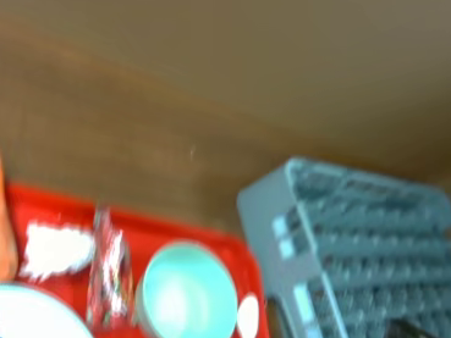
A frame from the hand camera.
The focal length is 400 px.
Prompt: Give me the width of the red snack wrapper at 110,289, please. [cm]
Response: approximately 4.4 centimetres

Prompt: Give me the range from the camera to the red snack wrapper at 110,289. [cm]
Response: approximately 42.1 centimetres

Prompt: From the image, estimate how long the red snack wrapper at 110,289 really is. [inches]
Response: approximately 5.0 inches

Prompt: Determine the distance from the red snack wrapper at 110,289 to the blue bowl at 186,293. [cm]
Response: approximately 9.9 centimetres

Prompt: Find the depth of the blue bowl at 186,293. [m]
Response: approximately 0.477 metres

